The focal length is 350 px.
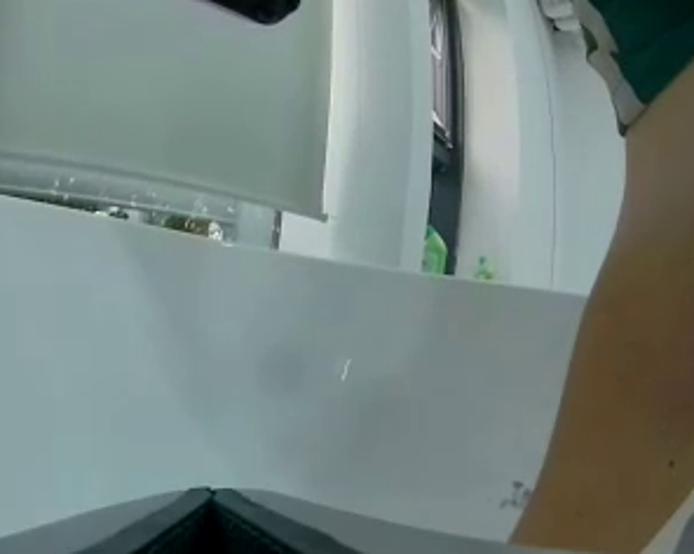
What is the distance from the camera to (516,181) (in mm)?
1330

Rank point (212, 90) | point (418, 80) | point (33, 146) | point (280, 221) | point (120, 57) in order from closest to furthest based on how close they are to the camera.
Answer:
point (33, 146)
point (120, 57)
point (212, 90)
point (418, 80)
point (280, 221)

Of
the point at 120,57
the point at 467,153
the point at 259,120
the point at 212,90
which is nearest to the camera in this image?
the point at 120,57

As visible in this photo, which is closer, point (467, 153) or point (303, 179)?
point (303, 179)

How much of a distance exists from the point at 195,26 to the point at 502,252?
119.1 centimetres

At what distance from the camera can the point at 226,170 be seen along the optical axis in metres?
0.59

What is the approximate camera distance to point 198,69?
0.53 meters

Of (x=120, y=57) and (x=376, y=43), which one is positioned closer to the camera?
(x=120, y=57)

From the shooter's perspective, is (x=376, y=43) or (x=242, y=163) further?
(x=376, y=43)

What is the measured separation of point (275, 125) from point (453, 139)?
98.5 centimetres

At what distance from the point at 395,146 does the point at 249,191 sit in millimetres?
305

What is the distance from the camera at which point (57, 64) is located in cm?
35.2

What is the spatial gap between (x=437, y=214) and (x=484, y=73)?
59.3cm

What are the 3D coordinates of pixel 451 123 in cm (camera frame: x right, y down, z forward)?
(43.2, -60.1, 144.8)

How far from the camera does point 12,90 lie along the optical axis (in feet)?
1.01

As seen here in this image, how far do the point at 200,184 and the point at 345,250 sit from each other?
13.59 inches

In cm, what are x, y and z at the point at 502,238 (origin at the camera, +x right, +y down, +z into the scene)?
(56.6, -14.3, 134.9)

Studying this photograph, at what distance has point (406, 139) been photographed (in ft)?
2.35

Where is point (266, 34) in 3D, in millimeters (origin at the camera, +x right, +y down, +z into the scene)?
(-125, -485, 640)

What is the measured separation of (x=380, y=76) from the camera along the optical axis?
74.5 cm

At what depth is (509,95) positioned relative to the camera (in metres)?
1.34

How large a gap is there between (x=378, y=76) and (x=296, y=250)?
424 mm

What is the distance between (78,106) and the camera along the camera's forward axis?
38.3 centimetres
